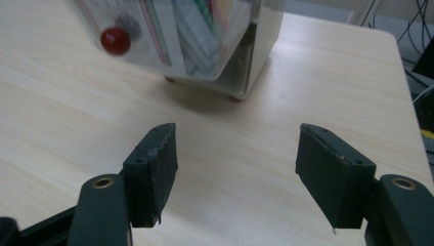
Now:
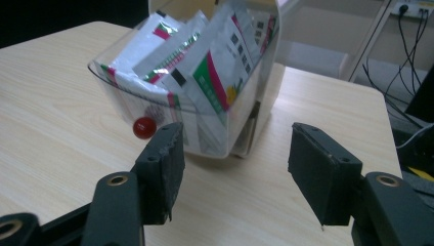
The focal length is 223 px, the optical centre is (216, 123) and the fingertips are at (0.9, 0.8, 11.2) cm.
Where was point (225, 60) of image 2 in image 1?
out of view
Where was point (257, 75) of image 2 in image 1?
out of view
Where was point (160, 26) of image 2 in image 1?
out of view
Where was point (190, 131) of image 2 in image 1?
[171, 42]
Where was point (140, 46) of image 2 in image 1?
out of view
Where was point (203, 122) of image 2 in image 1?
[183, 22]
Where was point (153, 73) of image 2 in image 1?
out of view
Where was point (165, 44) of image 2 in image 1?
out of view
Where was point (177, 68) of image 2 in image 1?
out of view
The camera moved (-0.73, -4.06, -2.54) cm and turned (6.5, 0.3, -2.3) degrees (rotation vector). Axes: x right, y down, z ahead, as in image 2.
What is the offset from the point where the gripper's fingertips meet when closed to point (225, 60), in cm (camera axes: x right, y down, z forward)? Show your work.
In image 1: out of view, so can't triangulate
Depth by eye ≈ 15.0 cm
Right of the camera = (x − centre x) × depth / focal length = (225 − 216) × 15.0 / 223 = 0.6 cm
Down from the camera = (y − centre y) × depth / focal length = (60 − 123) × 15.0 / 223 = -4.2 cm
Offset = (right, down, depth) − fingertips = (0.6, -4.2, 15.0) − (0.9, 0.8, 11.2) = (-0.3, -5.0, 3.8) cm
Would the fingertips close on that exact spot? no
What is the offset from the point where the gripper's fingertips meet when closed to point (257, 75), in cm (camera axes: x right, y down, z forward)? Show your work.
In image 1: out of view, so can't triangulate
Depth by eye ≈ 19.1 cm
Right of the camera = (x − centre x) × depth / focal length = (257 − 216) × 19.1 / 223 = 3.5 cm
Down from the camera = (y − centre y) × depth / focal length = (75 − 123) × 19.1 / 223 = -4.1 cm
Offset = (right, down, depth) − fingertips = (3.5, -4.1, 19.1) − (0.9, 0.8, 11.2) = (2.6, -4.9, 7.9) cm
Would the fingertips close on that exact spot? no
